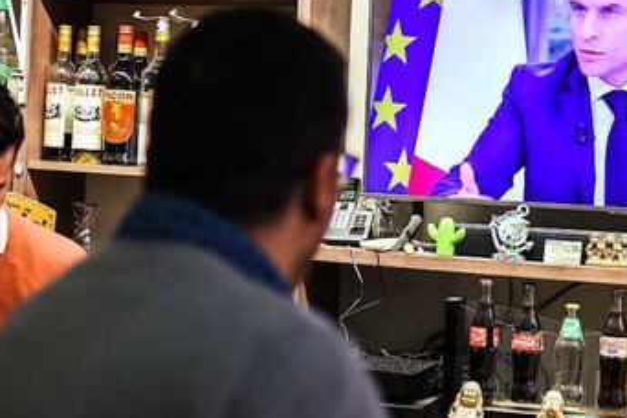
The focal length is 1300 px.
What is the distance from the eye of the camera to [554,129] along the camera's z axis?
321cm

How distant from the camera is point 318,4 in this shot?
3.29 meters

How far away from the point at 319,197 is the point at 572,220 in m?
2.49

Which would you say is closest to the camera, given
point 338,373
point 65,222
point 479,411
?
point 338,373

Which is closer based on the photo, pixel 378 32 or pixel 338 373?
pixel 338 373

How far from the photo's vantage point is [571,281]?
123 inches

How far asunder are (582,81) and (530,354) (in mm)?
681

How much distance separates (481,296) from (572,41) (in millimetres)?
672

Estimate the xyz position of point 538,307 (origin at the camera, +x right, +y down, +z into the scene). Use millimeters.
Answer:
(590, 257, 3406)

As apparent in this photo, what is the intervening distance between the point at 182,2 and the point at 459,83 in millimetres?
841

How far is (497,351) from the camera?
3195mm

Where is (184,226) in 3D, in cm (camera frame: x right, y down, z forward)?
(-9, 1, 91)

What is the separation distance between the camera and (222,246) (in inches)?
36.0

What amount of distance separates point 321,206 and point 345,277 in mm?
2587

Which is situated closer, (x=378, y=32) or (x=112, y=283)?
(x=112, y=283)

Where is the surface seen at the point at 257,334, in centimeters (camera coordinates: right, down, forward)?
(-4, 8, 83)

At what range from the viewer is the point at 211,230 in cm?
91

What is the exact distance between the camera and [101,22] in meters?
3.75

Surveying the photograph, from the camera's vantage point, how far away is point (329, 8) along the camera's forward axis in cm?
338

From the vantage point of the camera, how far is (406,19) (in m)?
3.33

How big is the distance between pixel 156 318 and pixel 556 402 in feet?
7.38

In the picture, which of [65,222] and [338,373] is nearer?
[338,373]

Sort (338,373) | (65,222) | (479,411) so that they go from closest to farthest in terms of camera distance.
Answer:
(338,373)
(479,411)
(65,222)
